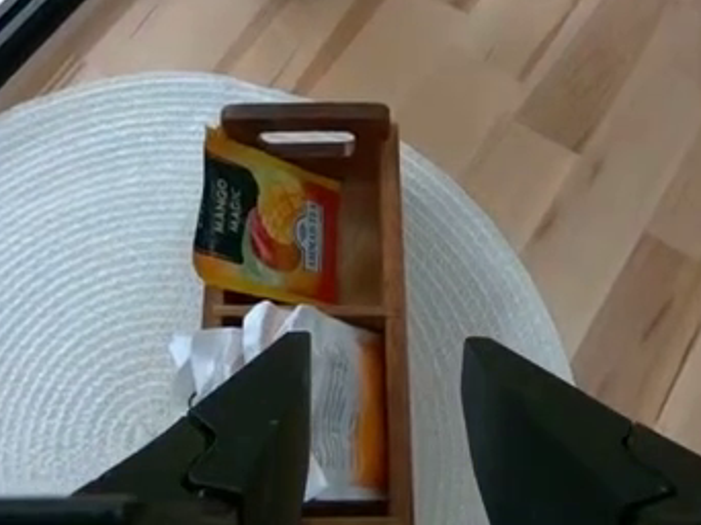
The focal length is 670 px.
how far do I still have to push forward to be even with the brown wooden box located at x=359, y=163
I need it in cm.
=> 20.9
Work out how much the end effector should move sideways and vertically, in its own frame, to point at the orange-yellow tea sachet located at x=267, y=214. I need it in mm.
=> 42 to the left; 27 down
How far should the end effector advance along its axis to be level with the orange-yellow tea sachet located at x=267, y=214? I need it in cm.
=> 17.9
